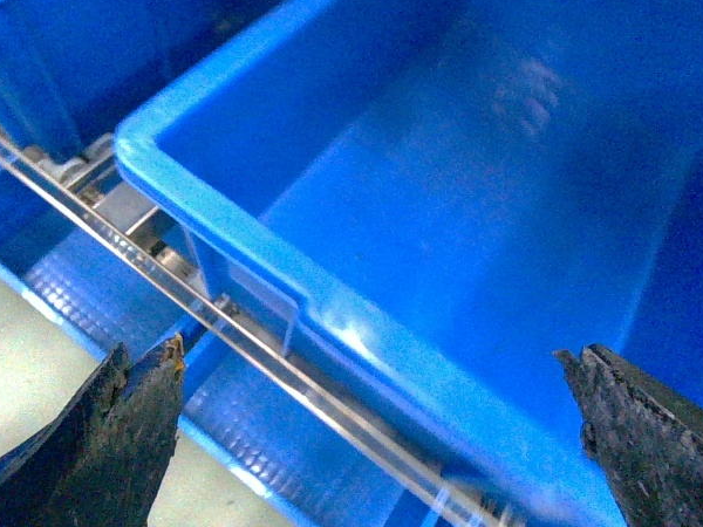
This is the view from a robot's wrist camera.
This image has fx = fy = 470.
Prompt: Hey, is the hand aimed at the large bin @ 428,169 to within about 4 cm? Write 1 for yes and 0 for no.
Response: 0

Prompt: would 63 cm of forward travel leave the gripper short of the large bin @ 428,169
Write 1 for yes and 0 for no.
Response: 0

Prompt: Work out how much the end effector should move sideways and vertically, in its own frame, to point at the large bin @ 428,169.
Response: right 7.0 cm, down 8.3 cm

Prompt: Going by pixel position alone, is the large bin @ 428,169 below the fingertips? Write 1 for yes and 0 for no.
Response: 0

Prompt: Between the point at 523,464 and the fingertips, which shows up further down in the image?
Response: the point at 523,464

